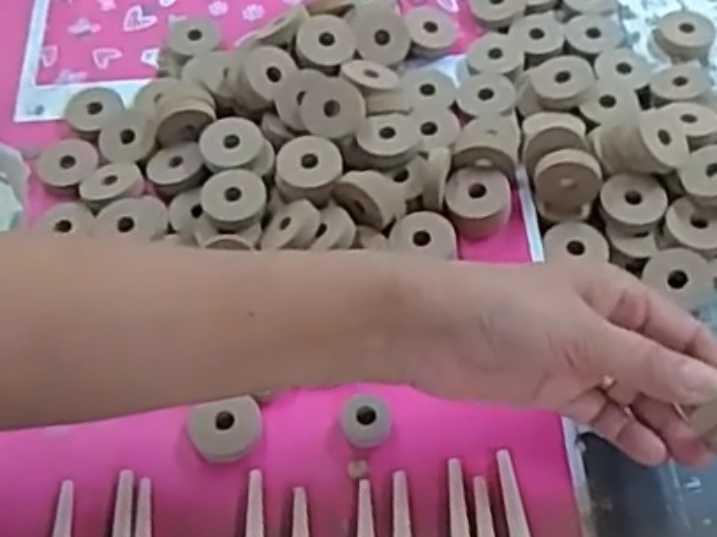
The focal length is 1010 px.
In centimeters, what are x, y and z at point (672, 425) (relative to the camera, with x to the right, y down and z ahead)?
(14.0, 7.0, 45.7)

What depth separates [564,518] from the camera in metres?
0.469

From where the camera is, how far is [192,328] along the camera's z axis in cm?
40.9

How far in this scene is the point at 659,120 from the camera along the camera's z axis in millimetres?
550

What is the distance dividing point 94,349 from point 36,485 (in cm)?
11.6

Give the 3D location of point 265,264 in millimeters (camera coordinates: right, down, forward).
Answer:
(-38, -1, 416)

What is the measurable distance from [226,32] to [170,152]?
0.108 meters

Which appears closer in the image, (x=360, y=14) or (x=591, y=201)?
(x=591, y=201)

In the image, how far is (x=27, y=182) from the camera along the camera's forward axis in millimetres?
588

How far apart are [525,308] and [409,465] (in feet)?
0.364

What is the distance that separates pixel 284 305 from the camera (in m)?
0.414

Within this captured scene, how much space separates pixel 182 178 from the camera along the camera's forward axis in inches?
22.48

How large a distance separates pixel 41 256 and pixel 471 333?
0.573 ft

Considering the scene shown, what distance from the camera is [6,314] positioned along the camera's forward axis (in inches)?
15.43

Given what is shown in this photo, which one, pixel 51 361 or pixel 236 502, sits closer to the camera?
pixel 51 361

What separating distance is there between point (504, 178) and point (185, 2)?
0.259 metres

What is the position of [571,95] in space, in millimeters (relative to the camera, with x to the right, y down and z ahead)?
(123, -99, 580)

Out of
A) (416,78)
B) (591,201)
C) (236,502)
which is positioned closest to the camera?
(236,502)

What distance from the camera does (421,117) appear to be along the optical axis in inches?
22.72

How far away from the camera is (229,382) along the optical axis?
1.393 ft

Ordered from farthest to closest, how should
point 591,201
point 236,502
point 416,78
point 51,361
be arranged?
point 416,78 > point 591,201 > point 236,502 > point 51,361

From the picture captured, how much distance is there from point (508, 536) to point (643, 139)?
0.738ft

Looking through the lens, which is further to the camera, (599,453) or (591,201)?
(591,201)
